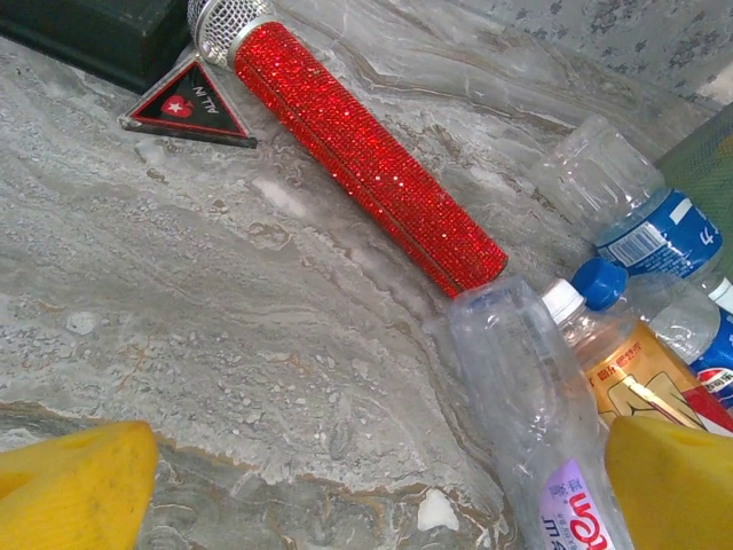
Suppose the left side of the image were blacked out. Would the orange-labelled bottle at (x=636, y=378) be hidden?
no
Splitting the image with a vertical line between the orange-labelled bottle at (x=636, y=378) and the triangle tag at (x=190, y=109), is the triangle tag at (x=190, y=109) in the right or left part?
left
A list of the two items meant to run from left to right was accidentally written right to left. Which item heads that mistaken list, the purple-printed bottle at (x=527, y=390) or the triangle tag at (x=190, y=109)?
the purple-printed bottle
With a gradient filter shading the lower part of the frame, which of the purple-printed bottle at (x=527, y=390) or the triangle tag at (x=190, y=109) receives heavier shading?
the purple-printed bottle
